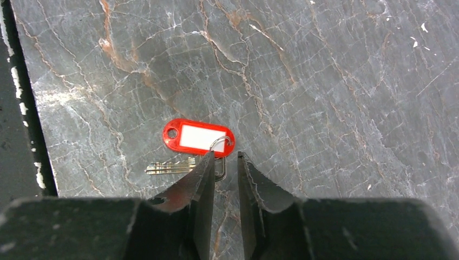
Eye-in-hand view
Would a move to the left bring the gripper in line with the red-tagged key @ (190, 135)?
Answer: yes
how far in front of the tool tip is the red-tagged key @ (190, 135), along the approach
In inches, please. Leave out the unit.
Answer: 0.5
